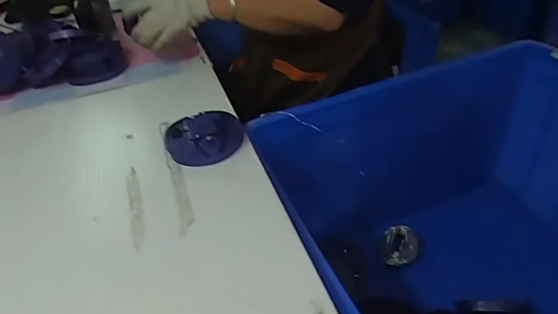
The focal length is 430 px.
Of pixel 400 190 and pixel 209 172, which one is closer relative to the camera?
pixel 209 172

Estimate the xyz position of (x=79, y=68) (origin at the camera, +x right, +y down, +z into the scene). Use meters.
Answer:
(-0.373, -0.165, 0.799)

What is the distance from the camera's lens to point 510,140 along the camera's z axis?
90.5 centimetres

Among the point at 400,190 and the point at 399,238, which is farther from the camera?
the point at 400,190

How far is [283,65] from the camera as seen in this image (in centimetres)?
91.5

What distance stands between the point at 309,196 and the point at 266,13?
34.3 cm

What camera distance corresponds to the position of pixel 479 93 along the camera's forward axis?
2.721 ft

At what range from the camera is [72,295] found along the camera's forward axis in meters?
0.41

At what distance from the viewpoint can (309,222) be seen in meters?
0.81

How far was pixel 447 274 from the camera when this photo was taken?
3.036 ft

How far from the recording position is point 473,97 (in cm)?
83.7

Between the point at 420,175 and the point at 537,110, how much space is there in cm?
26.2

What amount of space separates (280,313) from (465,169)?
0.73 m

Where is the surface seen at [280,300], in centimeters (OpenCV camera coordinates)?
(0.2, 12.8, 38.1)

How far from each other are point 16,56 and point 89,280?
1.685 ft

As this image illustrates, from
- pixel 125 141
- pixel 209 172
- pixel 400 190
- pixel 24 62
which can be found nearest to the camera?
pixel 209 172

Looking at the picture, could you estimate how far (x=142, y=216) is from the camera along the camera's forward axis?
0.49 meters

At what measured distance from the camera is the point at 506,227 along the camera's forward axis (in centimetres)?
90.7

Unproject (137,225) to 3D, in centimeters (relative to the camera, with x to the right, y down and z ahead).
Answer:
(-15.8, 7.6, 47.7)

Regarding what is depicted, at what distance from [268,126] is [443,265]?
0.55m

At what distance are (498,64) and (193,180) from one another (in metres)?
0.61

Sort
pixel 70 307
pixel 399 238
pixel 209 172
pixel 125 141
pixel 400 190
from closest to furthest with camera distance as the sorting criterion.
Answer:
pixel 70 307
pixel 209 172
pixel 125 141
pixel 399 238
pixel 400 190

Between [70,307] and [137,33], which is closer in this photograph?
[70,307]
